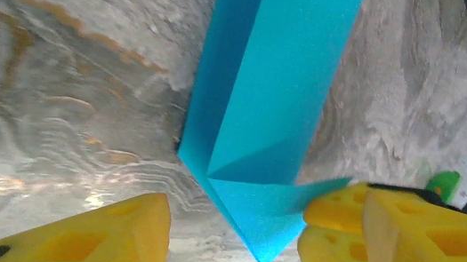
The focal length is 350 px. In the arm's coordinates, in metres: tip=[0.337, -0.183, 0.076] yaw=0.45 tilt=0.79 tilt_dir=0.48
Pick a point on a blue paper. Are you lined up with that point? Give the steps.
Blue paper: at (240, 110)
Where the gripper would land if lowered vertically: (151, 126)
Offset right in the picture ≈ 0.032 m
Offset up in the picture ≈ 0.000 m
Picture right, in the arm's axes = (cos(yaw), sin(yaw)) = (cos(0.45), sin(0.45)) = (0.900, 0.435)
Picture up, in the arm's axes = (-sin(yaw), cos(yaw)) = (-0.435, 0.900)
Move = offset right * picture right + offset up * picture up = 0.032 * (0.900, 0.435) + 0.000 * (-0.435, 0.900) = (0.029, 0.014) m
Goal = tip + move = (0.337, -0.183) + (0.029, 0.014) = (0.366, -0.169) m
Distance to move = sqrt(0.029^2 + 0.014^2) = 0.032 m
Lined up (within 0.02 m)? 0.032 >= 0.02, so no
